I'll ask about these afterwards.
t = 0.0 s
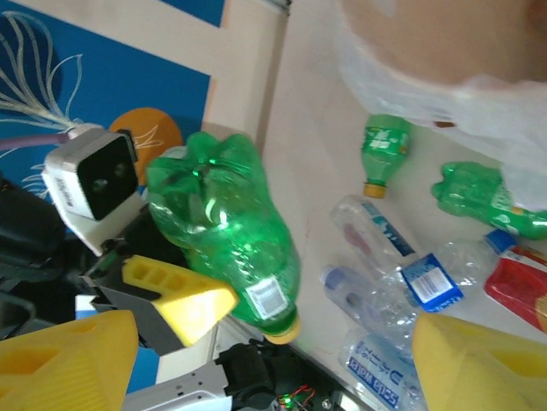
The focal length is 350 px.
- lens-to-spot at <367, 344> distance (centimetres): 43.3
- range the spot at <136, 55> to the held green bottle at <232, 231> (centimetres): 65.1
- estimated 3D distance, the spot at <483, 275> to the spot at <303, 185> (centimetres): 36.9
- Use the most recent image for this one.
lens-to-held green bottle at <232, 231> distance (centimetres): 16.7
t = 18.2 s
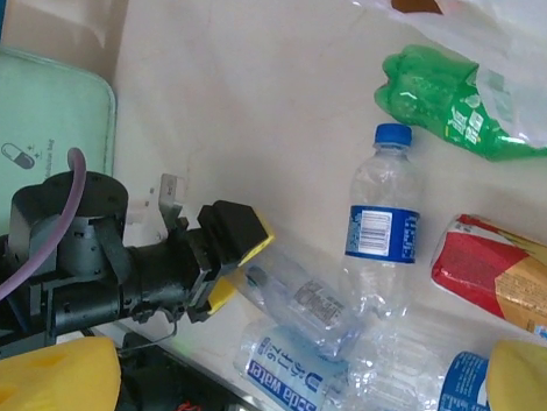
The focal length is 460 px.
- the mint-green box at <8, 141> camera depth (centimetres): 55.5
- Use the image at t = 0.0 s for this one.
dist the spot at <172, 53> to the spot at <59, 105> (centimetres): 24.6
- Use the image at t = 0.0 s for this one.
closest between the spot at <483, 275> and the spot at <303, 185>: spot at <483, 275>
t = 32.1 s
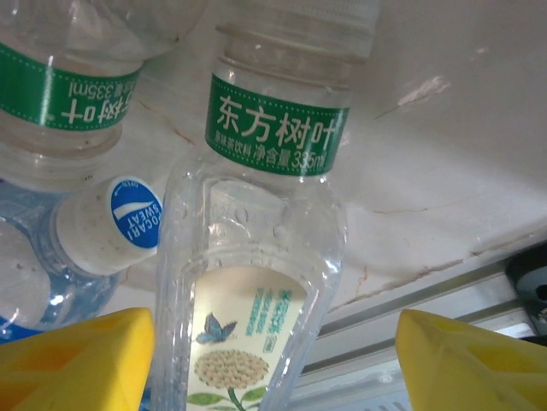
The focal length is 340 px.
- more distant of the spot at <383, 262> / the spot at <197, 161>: spot at <383, 262>
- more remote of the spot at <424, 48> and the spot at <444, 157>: spot at <444, 157>
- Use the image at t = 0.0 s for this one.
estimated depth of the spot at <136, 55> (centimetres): 67.9
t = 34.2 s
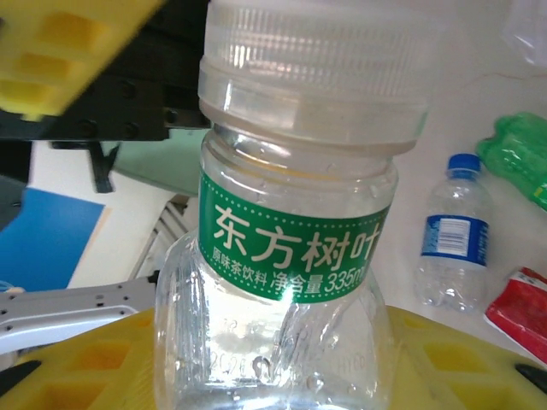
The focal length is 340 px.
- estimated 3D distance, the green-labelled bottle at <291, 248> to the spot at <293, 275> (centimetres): 0.7
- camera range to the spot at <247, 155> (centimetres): 7.0
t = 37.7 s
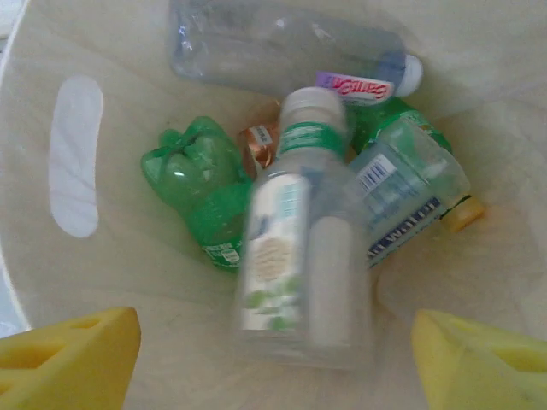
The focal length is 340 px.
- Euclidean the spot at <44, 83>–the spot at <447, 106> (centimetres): 26.3
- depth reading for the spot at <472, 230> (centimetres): 24.2
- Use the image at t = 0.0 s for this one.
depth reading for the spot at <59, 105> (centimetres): 61.7
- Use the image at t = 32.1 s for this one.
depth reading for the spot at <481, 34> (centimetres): 10.3
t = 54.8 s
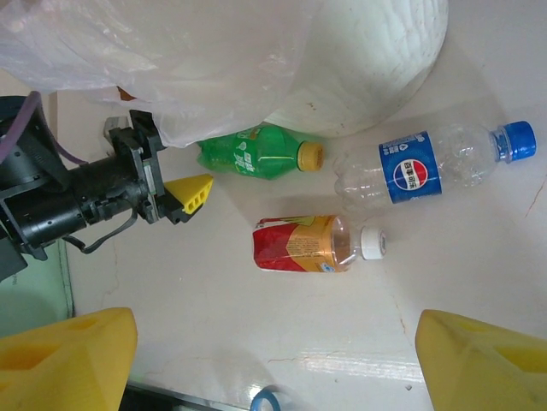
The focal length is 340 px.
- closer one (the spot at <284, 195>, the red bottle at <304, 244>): red bottle at <304, 244>
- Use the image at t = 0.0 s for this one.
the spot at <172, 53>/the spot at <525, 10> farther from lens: spot at <172, 53>
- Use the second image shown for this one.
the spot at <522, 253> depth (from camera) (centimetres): 28.7
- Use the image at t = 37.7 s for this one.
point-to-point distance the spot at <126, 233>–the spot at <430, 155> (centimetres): 18.3
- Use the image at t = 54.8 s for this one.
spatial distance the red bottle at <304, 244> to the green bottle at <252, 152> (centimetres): 11.3
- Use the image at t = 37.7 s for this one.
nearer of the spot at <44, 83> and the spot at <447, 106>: spot at <44, 83>
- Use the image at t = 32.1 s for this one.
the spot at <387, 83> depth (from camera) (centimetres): 11.3
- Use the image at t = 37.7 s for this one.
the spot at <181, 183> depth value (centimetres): 21.4
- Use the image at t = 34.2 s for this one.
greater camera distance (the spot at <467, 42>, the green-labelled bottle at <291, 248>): spot at <467, 42>
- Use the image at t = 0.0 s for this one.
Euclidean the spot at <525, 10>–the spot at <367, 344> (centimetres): 38.3
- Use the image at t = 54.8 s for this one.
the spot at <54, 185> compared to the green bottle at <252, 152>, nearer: spot at <54, 185>
